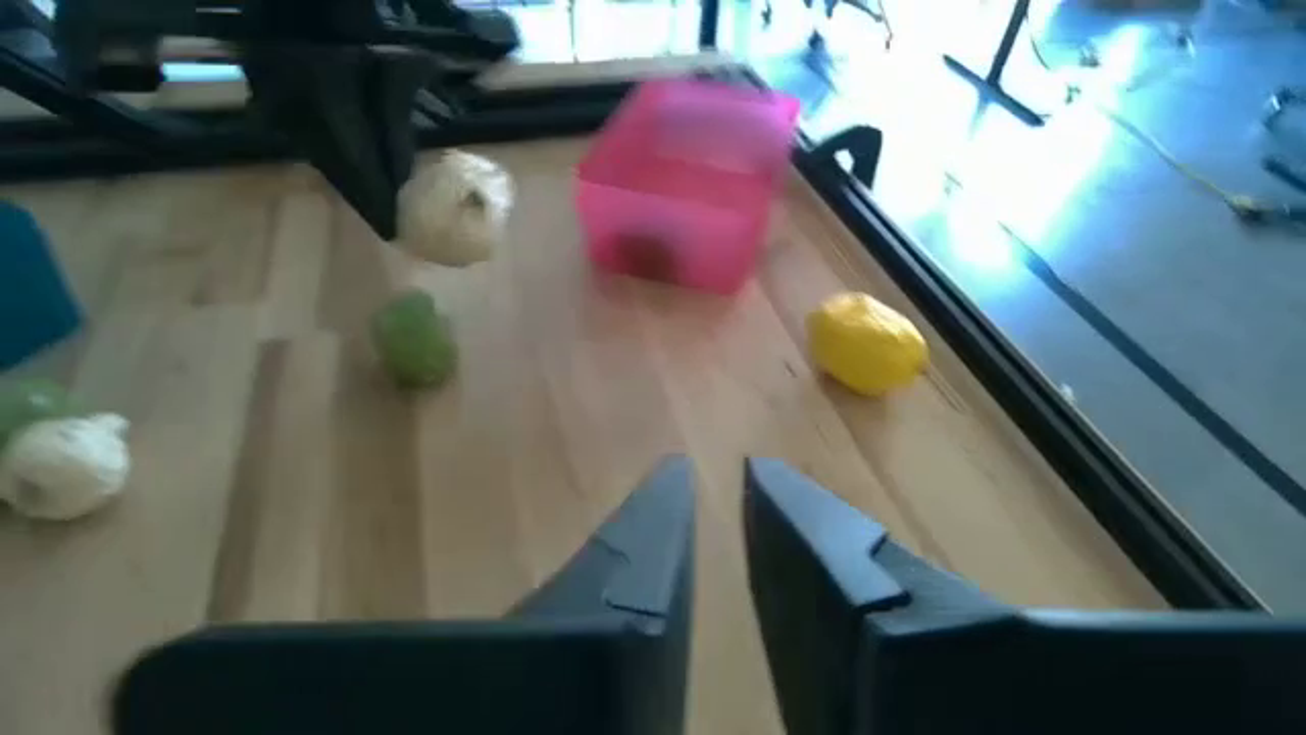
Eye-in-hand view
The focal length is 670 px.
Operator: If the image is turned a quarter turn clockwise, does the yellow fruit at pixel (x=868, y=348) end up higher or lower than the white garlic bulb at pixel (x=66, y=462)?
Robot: Lower
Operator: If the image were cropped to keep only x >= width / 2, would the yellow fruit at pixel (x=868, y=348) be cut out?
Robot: No
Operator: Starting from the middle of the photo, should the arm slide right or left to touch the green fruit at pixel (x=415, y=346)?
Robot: Left
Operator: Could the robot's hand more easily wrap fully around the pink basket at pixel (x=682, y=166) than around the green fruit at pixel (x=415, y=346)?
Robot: No
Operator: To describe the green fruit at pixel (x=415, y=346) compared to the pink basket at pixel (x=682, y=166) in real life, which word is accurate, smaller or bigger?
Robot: Smaller
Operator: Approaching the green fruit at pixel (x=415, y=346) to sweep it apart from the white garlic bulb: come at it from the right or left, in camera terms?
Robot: Left
